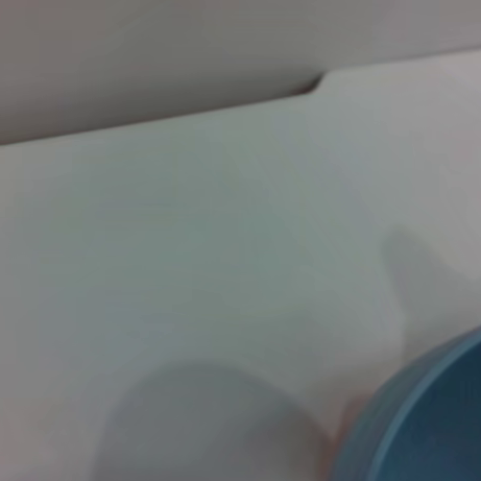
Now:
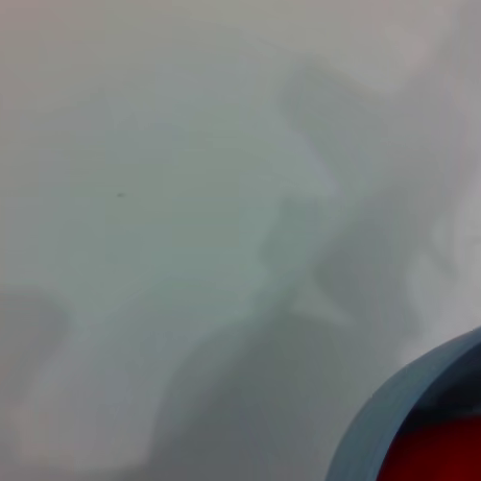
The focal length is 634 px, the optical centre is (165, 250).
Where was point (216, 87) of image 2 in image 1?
[407, 204]
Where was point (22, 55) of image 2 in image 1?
[285, 141]
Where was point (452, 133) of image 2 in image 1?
out of view
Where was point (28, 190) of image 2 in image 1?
[281, 217]
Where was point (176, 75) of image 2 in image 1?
[382, 188]
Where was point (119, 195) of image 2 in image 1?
[337, 243]
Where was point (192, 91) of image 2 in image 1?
[391, 201]
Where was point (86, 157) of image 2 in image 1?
[318, 212]
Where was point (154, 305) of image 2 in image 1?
[355, 315]
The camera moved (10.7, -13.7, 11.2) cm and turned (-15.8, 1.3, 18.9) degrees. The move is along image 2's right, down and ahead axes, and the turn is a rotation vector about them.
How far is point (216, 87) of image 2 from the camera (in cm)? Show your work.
Match in image 1: (407, 204)
Lens distortion: small
Without the rotation = (407, 204) rotated by (15.8, -1.3, -18.9) degrees = (349, -57)
Parallax in y = -57 - 87 = -144 px
Pixels from centre = -57 - 250 = -307 px
Depth = (focal length * move down - pixels from centre * move ahead) / parallax = (634 * (-13.7) - (-307) * 11.2) / (-144) = (-8685.8 - (-3438.4)) / (-144) = -5247.4 / (-144) = 36.4 cm
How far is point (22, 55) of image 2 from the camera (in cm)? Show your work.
Match in image 1: (285, 141)
Lens distortion: small
Without the rotation = (285, 141) rotated by (15.8, -1.3, -18.9) degrees = (205, -85)
Parallax in x = 205 - 22 = 183 px
Pixels from centre = 205 - 165 = 40 px
Depth = (focal length * move right - pixels from centre * move ahead) / parallax = (634 * 10.7 - 40 * 11.2) / 183 = (6783.8 - 448) / 183 = 6335.8 / 183 = 34.6 cm
